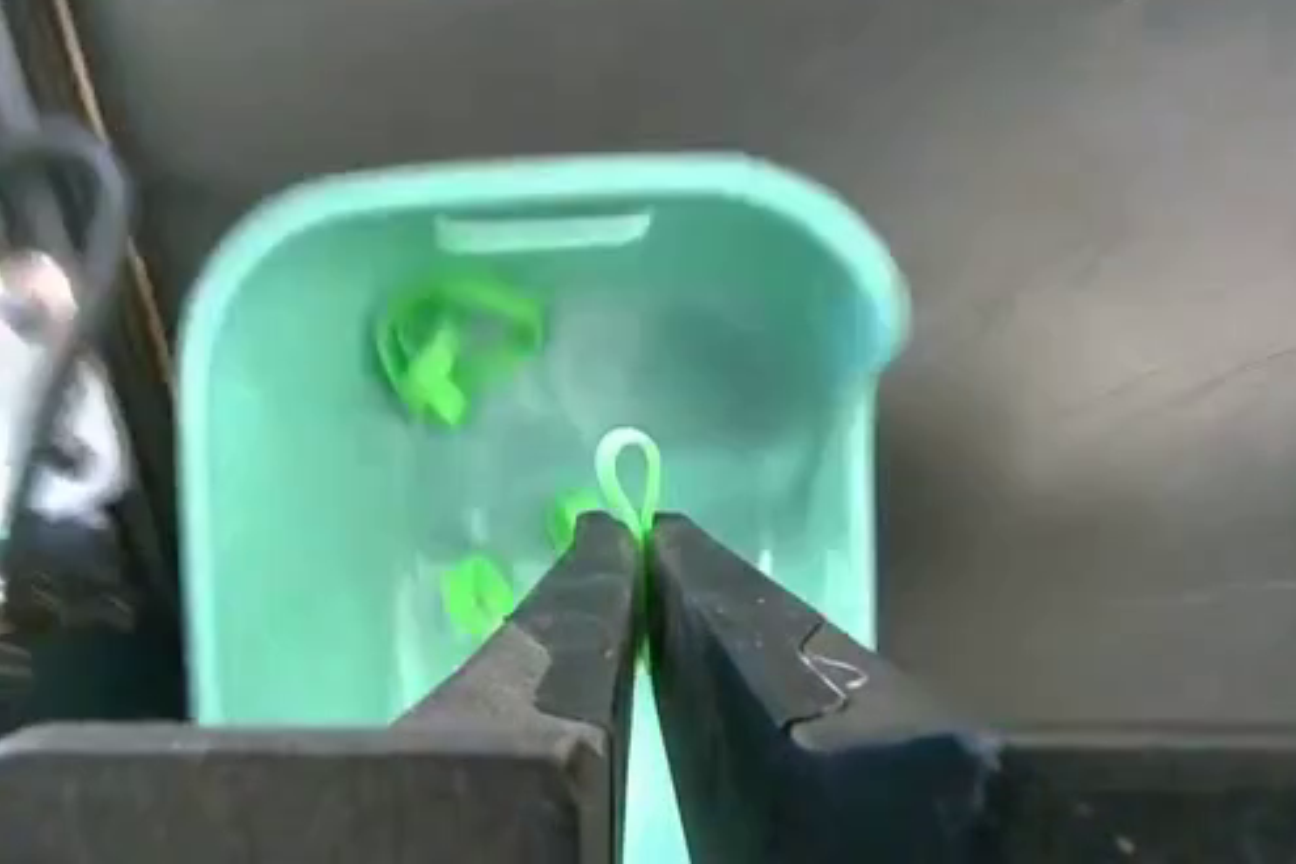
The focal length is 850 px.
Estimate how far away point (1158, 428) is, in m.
0.156
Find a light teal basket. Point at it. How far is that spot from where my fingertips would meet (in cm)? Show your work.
Where the fingertips would meet: at (640, 550), depth ≈ 11.0 cm
Light teal basket: at (708, 276), depth ≈ 15.5 cm
Forward = object depth - fingertip depth = 15.5 - 11.0 = 4.5 cm
Right of the fingertips ≈ 1.7 cm
Down from the fingertips ≈ -4.2 cm
Straight-line distance = sqrt(forward^2 + right^2 + down^2) = sqrt(4.5^2 + 1.7^2 + (-4.2)^2) = 6.4 cm
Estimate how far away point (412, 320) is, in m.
0.161
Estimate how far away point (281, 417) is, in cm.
14.3
